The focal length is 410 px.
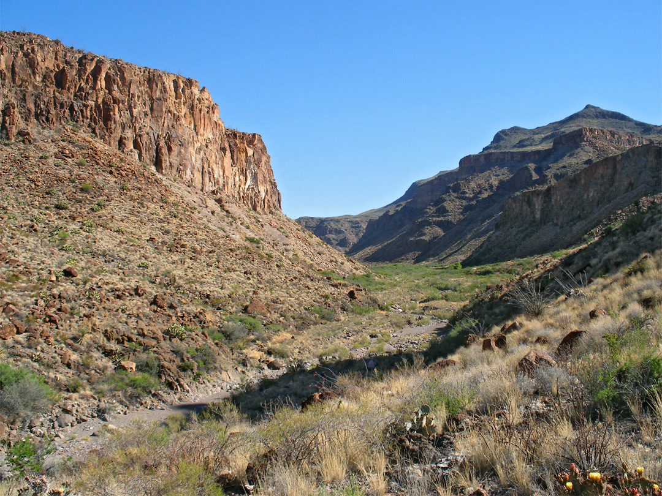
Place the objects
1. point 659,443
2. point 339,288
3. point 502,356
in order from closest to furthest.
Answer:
point 659,443 < point 502,356 < point 339,288

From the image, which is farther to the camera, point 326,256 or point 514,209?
point 514,209

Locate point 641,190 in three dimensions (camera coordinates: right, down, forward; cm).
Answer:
(3369, -622, 4450)

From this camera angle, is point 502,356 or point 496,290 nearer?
point 502,356

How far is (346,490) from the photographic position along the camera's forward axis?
3844mm

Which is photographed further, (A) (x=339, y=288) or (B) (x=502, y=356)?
(A) (x=339, y=288)

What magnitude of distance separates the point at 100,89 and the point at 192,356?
24.6 m

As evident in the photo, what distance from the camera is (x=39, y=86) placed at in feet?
87.5

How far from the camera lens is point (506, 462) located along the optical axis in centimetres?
375

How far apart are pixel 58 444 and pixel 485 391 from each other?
27.5ft

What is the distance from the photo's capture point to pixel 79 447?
819 centimetres

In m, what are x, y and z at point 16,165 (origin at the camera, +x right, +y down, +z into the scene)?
(-17.29, -4.54, 22.56)

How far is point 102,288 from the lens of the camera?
15.5m

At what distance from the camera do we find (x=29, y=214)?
19469 mm

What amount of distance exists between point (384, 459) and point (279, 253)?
2993cm

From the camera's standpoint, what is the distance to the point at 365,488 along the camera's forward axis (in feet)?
13.2

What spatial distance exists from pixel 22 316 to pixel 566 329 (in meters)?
14.7

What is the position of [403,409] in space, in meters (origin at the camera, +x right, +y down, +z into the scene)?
(1.04, 2.33, 5.89)

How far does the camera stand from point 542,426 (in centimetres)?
432

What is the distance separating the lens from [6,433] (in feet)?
26.4

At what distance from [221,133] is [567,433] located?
139 feet

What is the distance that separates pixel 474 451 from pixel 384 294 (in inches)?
1215

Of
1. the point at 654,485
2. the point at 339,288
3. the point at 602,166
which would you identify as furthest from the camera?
the point at 602,166
